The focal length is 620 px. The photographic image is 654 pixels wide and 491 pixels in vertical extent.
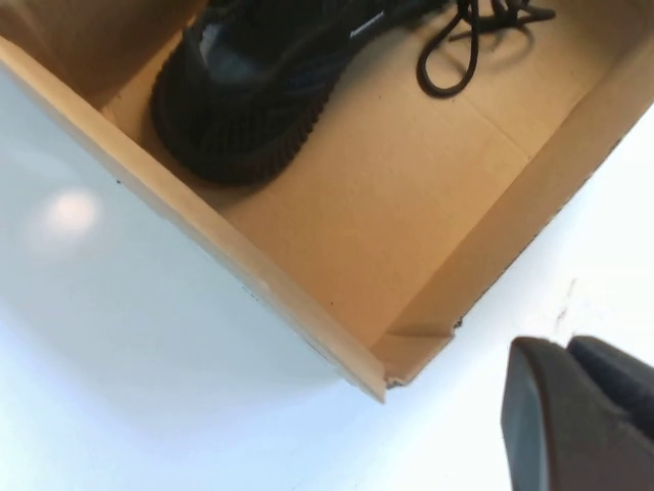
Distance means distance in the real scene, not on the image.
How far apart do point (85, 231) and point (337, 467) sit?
192 mm

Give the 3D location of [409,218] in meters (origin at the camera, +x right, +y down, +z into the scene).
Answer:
(0.048, -0.023, 0.343)

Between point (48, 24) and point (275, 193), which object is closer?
point (48, 24)

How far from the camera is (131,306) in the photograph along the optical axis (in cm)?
34.6

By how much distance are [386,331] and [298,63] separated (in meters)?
0.144

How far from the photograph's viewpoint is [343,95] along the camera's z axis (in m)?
0.349

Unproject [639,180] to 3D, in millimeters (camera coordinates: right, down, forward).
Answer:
(183, -46, 362)

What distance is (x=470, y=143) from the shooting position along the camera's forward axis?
1.150 feet

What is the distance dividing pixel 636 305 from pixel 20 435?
0.344 m

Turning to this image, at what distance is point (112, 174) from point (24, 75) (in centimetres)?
12.6

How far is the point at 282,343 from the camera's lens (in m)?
0.348

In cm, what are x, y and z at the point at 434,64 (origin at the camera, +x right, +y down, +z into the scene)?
(6.3, -11.1, 35.5)

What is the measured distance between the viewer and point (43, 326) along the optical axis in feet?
1.120

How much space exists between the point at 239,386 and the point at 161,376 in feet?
0.140

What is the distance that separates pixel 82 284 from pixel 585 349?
298mm

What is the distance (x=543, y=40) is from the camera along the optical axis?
0.361m

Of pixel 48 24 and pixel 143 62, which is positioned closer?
pixel 48 24

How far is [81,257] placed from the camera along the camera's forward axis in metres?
0.347

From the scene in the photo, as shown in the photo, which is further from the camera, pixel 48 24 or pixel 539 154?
pixel 539 154

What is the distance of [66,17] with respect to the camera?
267mm

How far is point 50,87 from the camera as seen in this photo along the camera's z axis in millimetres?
232
